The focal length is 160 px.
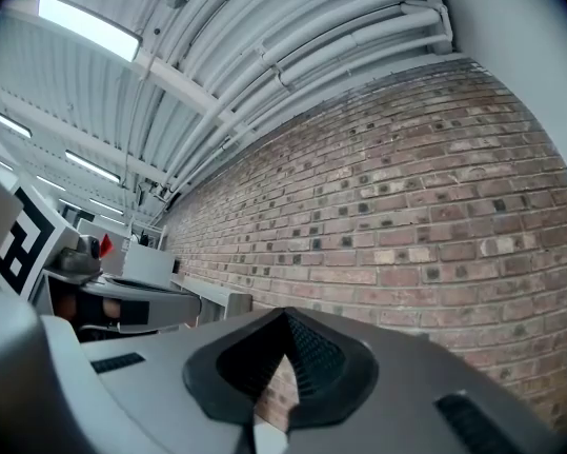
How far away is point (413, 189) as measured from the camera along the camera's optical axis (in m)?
0.43

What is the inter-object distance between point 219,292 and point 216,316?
206 millimetres

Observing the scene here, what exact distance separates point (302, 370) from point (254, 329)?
0.133 ft

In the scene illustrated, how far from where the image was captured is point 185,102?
107.0 centimetres

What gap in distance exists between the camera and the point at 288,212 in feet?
2.48

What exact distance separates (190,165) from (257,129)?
3.143 ft

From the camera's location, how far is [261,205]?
0.91m

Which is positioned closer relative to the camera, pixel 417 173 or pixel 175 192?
pixel 417 173

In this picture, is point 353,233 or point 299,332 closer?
point 299,332

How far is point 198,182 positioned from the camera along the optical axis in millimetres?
2093

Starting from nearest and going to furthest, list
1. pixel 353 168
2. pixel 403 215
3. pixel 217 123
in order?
pixel 403 215
pixel 353 168
pixel 217 123

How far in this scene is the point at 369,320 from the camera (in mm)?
392

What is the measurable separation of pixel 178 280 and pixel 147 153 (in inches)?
90.39

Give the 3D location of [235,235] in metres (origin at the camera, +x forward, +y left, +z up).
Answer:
(0.984, 0.306, -0.052)

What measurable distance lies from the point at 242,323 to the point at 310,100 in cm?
130.6

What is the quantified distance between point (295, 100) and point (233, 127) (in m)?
0.55

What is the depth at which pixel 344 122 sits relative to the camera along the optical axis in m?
0.73

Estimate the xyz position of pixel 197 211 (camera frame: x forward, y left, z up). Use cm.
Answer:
(167.1, 97.2, 18.3)

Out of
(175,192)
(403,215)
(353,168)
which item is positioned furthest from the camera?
(175,192)

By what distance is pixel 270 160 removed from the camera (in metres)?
1.03

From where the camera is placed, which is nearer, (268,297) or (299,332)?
(299,332)

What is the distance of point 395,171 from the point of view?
49.4cm

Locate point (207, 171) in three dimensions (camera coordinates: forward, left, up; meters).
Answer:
(1.820, 0.936, 0.696)
